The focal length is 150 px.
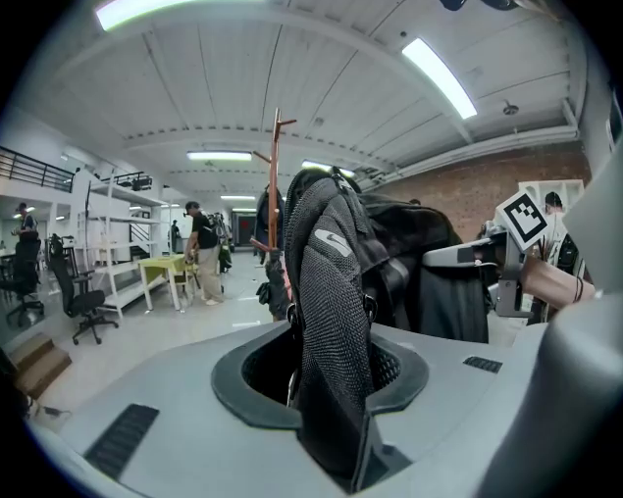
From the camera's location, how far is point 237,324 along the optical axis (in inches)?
70.91

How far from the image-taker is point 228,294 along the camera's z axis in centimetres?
259.8

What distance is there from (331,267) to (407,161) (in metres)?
4.217

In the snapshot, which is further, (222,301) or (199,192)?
(199,192)

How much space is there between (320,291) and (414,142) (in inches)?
139.19

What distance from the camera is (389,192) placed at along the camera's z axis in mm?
3588

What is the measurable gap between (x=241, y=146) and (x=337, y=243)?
323.5cm

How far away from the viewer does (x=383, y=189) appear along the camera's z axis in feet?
12.361

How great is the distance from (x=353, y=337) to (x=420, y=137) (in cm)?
344.7

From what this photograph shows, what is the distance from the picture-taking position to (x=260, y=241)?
67.1 centimetres

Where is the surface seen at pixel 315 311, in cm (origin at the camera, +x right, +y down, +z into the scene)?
(0.2, 3.4, 7.6)

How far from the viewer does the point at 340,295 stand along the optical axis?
74mm

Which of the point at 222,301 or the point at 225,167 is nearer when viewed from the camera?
the point at 222,301

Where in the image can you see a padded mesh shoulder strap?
(331, 320)

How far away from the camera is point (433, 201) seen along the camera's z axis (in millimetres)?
2566

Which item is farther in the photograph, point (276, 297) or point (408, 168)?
point (408, 168)

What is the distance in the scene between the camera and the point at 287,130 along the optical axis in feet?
7.154

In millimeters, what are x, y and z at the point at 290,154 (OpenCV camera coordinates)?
(-462, -2109, 2953)
